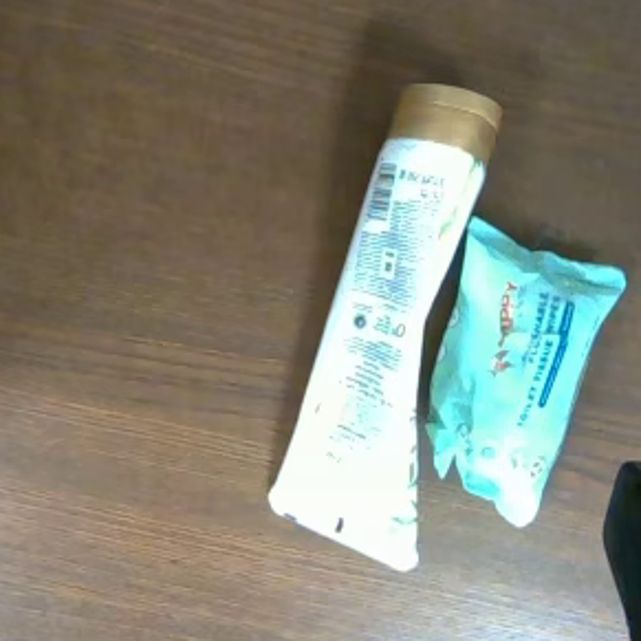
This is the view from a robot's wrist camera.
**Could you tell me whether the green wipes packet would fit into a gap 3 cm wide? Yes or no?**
no

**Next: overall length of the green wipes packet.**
11.5 cm

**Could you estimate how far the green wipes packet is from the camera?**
32.0 cm

